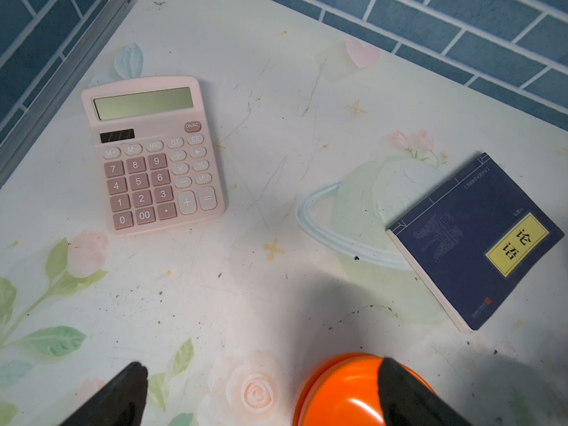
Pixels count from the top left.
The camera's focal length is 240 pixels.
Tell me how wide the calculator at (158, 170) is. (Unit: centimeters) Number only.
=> 11.4
